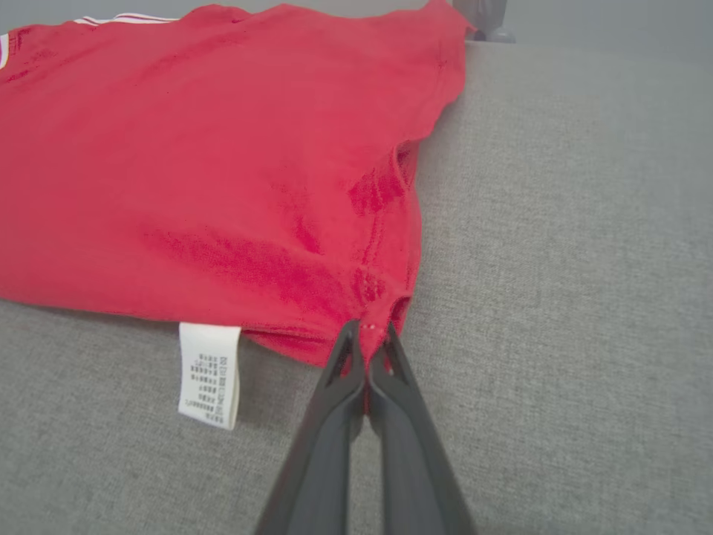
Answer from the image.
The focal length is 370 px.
Tell me the distance from the viewpoint to pixel (433, 50). No need to be exact. Don't use digits. -> twenty-four centimetres
how much behind the garment at (147, 171) is pixel (197, 54)
No need to be exact. Don't use digits. -> seven centimetres
the camera and pixel (550, 127) more than 33 centimetres apart? Yes or no? -> no
distance from camera to pixel (262, 264)? No need to be exact. Don't use digits. -> sixteen centimetres
Distance between pixel (561, 484) and pixel (550, 127) please
No need to be exact. Don't use digits. -> eighteen centimetres
How far away does pixel (394, 103) sit from the point where this was shot? No need to be exact. Don't use digits. -> twenty-two centimetres
